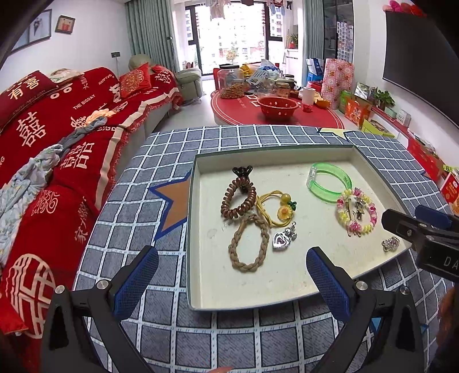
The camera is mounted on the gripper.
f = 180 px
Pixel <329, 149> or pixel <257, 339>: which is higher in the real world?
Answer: Pixel <329, 149>
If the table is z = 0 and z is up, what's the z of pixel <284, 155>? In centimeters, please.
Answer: About 2.0 cm
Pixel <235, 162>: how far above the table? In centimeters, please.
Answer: About 1.5 cm
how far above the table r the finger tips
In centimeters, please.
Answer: About 5.8 cm
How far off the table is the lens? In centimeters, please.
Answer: About 17.8 cm
